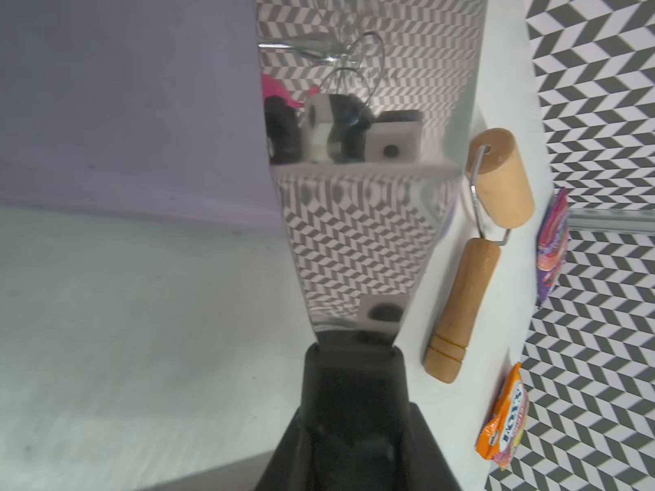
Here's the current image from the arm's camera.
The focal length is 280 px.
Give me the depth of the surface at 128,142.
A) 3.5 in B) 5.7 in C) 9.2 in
A)
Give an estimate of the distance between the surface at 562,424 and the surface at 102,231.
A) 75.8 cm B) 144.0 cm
A)
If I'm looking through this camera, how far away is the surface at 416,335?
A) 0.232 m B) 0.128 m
A)
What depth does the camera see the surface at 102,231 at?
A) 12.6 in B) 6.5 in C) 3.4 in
C)
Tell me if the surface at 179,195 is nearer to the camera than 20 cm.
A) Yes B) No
A)
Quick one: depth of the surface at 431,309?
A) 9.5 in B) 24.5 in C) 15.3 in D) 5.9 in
A)
